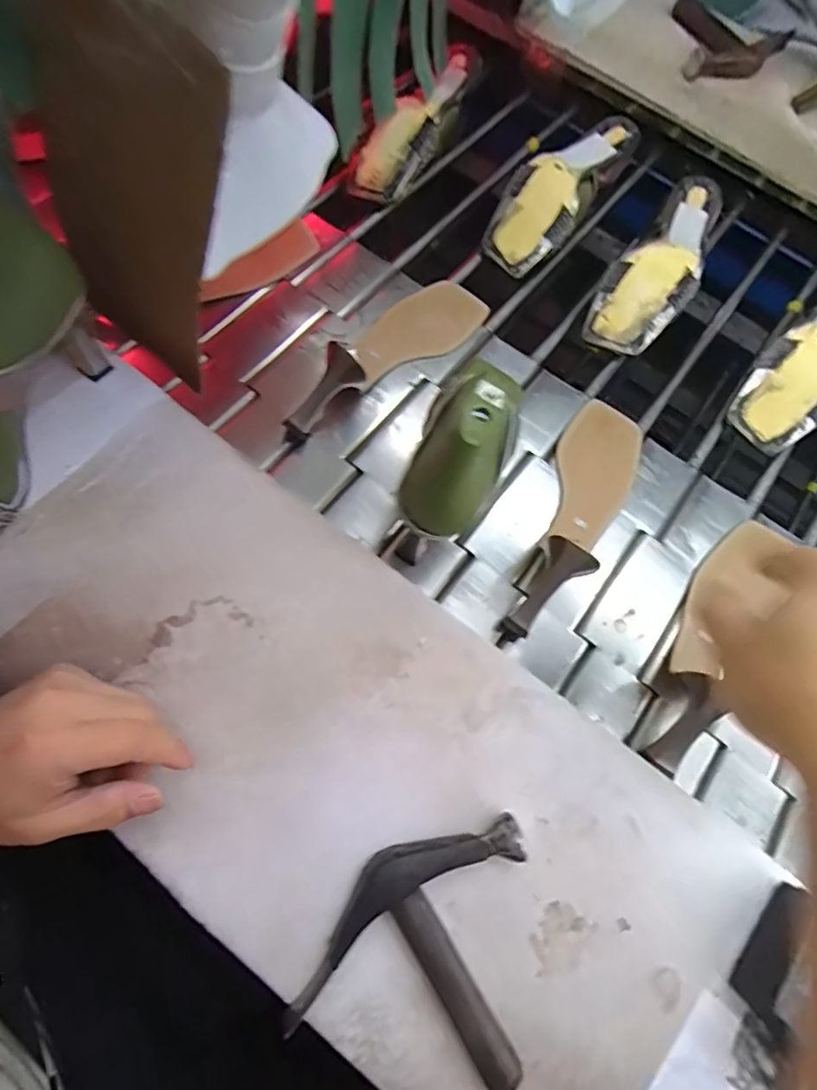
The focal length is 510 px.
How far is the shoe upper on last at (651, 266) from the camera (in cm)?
55.1
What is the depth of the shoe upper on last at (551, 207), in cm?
58.3
